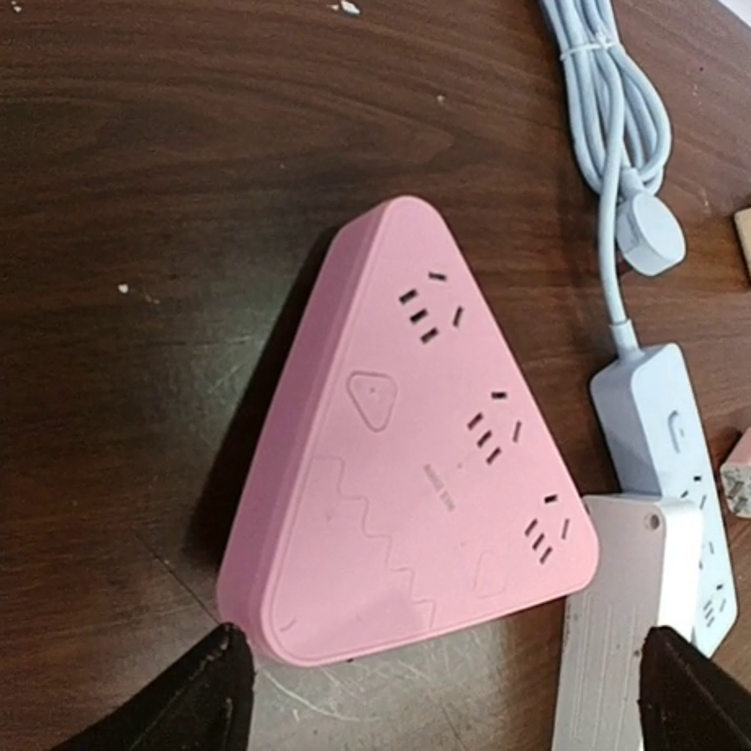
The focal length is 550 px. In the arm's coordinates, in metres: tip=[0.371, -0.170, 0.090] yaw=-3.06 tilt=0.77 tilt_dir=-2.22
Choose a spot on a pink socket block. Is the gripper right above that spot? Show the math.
Pink socket block: pixel (410, 513)
Where the gripper would land: (360, 607)
Gap right in the image ≈ 0.017 m
Gap up in the image ≈ 0.022 m
Image right, in the arm's axes = (cos(yaw), sin(yaw)) = (cos(-3.06), sin(-3.06)) = (-0.997, -0.082)
Image up, in the arm's axes = (-sin(yaw), cos(yaw)) = (0.082, -0.997)
Move = gap right × image right + gap up × image up = 0.017 × (-0.997, -0.082) + 0.022 × (0.082, -0.997) = (-0.015, -0.023) m
New position = tip + move = (0.371, -0.170) + (-0.015, -0.023) = (0.356, -0.193) m
Length of the move = √((-0.015)² + (-0.023)²) = 0.027 m
Lined up (within 0.02 m)? 0.027 ≥ 0.02, so no
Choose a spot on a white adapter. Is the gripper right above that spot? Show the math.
White adapter: pixel (642, 588)
Where the gripper would land: (360, 607)
Gap right in the image ≈ 0.122 m
Gap up in the image ≈ -0.018 m, ignoring height (the point only appears above the landing spot because of the viewpoint)
Image right, in the arm's axes = (cos(yaw), sin(yaw)) = (cos(-3.06), sin(-3.06)) = (-0.997, -0.082)
Image up, in the arm's axes = (-sin(yaw), cos(yaw)) = (0.082, -0.997)
Move = gap right × image right + gap up × image up = 0.122 × (-0.997, -0.082) + (-0.018) × (0.082, -0.997) = (-0.123, 0.008) m
New position = tip + move = (0.371, -0.170) + (-0.123, 0.008) = (0.248, -0.162) m
Length of the move = √((-0.123)² + 0.008²) = 0.123 m
Lined up (within 0.02 m)? 0.123 ≥ 0.02, so no
